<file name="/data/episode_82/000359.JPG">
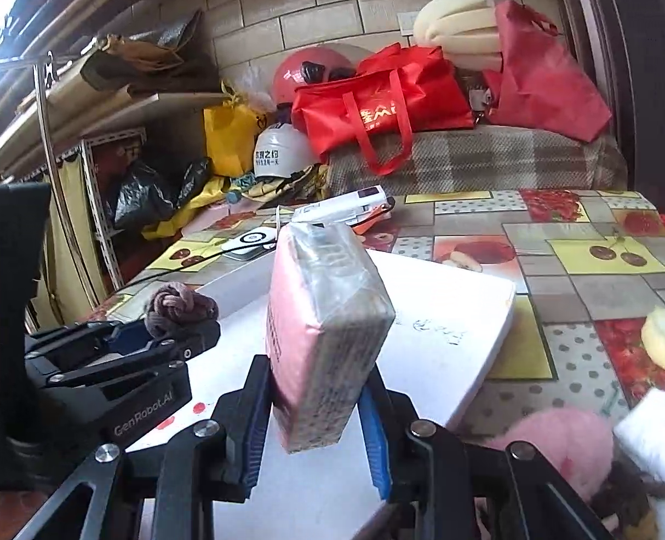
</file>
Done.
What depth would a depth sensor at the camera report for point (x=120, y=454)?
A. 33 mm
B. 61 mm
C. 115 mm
B
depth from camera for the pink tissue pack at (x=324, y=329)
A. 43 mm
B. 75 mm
B
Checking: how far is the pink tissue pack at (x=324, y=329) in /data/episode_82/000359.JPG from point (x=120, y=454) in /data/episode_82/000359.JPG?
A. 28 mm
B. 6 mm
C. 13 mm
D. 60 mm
D
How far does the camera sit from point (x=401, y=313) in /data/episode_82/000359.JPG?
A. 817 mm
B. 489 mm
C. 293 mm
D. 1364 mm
C
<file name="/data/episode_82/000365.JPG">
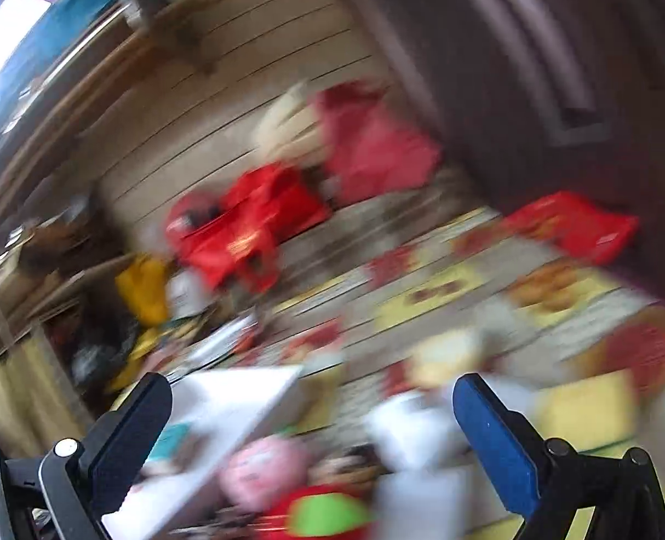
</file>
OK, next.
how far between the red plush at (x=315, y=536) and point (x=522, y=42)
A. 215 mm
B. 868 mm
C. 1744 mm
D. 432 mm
B
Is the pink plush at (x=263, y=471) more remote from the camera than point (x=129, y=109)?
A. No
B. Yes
A
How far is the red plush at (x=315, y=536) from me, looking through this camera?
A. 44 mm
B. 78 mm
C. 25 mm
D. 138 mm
D
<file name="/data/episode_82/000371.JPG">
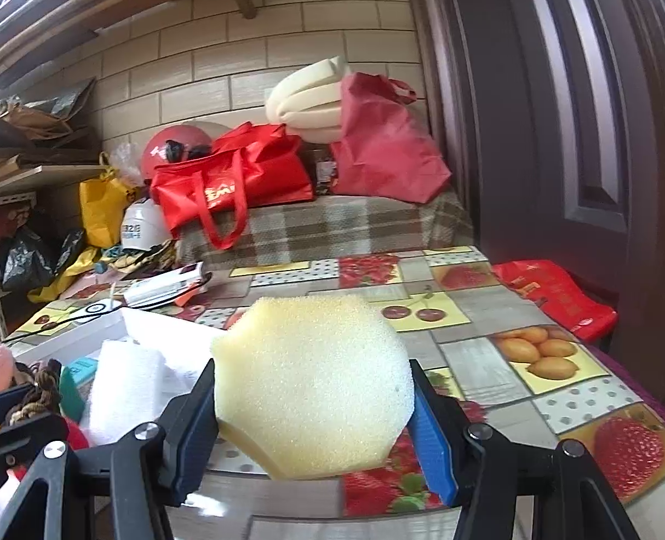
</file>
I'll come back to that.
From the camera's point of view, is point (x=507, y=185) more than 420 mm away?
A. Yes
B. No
A
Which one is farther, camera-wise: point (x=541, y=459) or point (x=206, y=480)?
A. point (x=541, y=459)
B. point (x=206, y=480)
B
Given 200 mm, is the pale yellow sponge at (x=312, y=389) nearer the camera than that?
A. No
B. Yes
B
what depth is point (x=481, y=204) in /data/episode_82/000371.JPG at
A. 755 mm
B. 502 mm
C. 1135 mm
A
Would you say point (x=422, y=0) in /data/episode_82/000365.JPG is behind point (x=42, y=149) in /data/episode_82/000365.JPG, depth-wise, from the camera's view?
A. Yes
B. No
B
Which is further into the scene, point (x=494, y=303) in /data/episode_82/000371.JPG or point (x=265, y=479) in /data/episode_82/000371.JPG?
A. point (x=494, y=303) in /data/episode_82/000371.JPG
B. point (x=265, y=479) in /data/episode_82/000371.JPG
A
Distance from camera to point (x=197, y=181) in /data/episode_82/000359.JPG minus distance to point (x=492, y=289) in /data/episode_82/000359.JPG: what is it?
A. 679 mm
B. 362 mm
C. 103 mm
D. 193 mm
A
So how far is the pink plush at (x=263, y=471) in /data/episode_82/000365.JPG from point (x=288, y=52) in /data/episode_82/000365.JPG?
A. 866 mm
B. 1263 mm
B
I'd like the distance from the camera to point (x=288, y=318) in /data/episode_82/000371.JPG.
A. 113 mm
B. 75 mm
A
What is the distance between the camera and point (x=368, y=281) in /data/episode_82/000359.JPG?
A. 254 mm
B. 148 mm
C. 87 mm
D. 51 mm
C
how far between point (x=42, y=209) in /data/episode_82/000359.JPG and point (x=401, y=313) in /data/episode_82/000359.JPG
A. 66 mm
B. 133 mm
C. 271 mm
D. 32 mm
C
